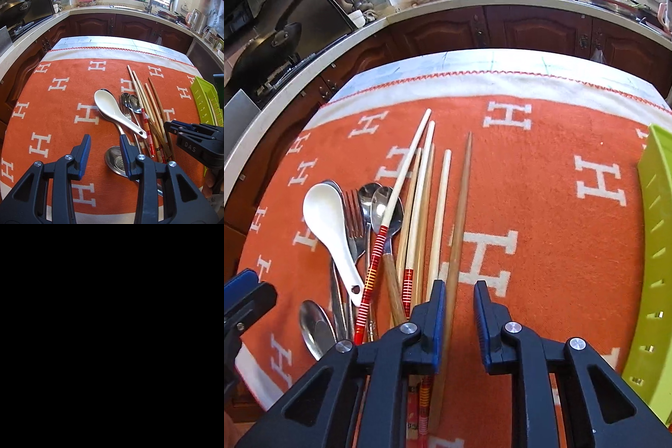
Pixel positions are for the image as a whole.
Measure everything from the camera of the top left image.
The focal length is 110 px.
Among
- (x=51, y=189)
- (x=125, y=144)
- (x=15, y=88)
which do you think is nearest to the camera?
(x=125, y=144)

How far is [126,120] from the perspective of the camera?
0.631 feet

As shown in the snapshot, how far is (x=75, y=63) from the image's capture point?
10.64 inches

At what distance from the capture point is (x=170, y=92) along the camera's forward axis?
0.25m

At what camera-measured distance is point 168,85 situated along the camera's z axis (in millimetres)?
263

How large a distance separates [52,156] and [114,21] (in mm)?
881

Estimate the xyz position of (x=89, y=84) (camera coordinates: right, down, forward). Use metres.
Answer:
(-0.052, -0.064, 0.236)

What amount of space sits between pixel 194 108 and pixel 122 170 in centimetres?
25.3

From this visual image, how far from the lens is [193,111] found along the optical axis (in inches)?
9.07

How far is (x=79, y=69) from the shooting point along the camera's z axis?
259mm

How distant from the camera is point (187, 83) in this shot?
284 millimetres

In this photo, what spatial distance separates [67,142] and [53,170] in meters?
0.11

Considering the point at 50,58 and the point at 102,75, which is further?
the point at 50,58

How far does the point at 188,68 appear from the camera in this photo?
338 mm

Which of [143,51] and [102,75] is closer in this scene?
[102,75]

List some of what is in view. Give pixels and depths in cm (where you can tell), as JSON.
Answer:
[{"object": "pale counter", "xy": [3, 60]}, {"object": "fork", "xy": [125, 110], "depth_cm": 20.8}, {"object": "orange cloth", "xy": [67, 103], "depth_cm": 20.6}, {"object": "white ceramic spoon", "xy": [113, 110], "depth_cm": 19.7}, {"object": "kettle", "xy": [196, 19]}]

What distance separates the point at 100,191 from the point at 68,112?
15.8cm

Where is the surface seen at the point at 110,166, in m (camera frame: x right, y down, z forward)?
(-0.001, 0.085, 0.151)
